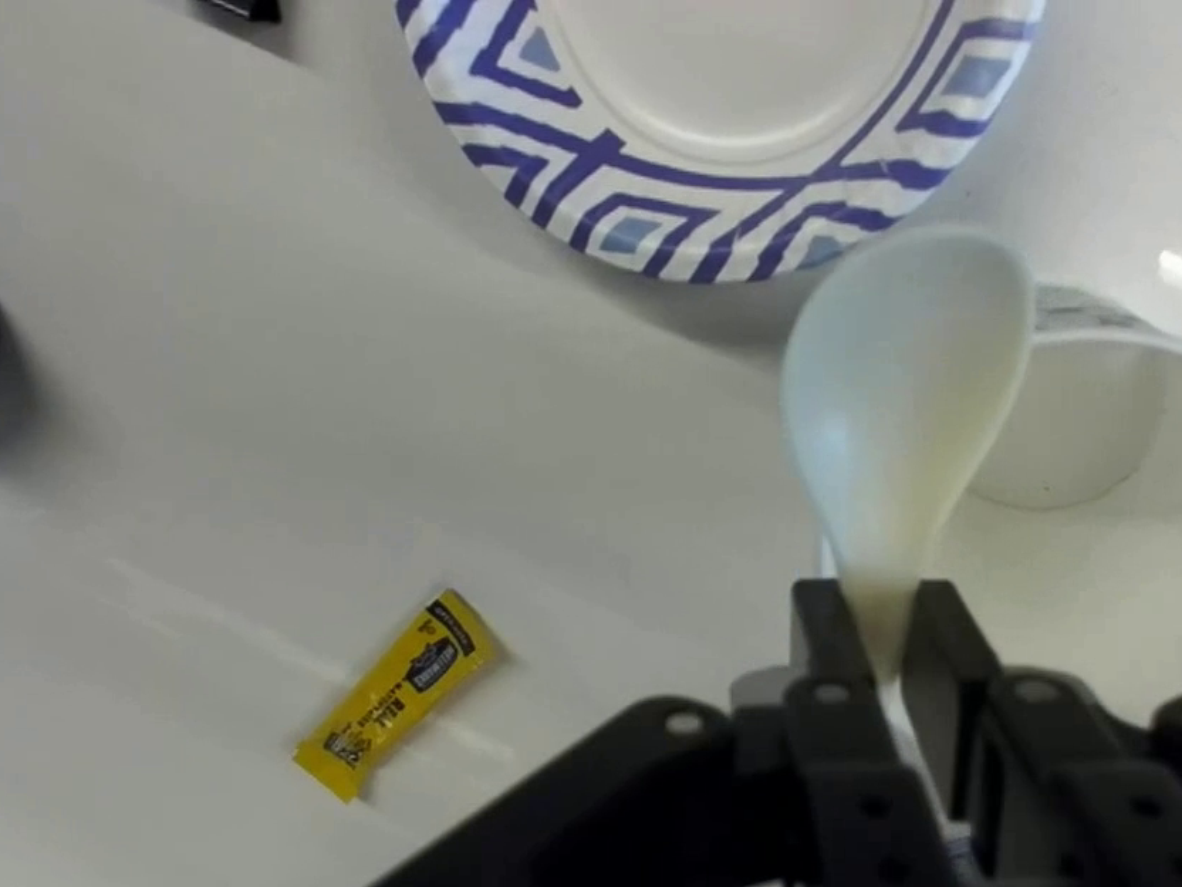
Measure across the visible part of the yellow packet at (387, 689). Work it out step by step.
True span ≈ 2.5 cm
Opposite edges: (369, 671), (419, 720)
Span in pixels = √((419 − 369)² + (720 − 671)²) = 70 px
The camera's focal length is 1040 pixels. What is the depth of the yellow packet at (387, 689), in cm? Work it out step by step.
Depth = focal length × true span / span in pixels = 1040 × 2.5 / 70 = 37.1 cm
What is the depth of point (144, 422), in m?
0.359
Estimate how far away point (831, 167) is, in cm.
25.1
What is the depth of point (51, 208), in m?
0.334
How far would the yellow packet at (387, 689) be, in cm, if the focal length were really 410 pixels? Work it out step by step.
Depth = focal length × true span / span in pixels = 410 × 2.5 / 70 = 14.6 cm
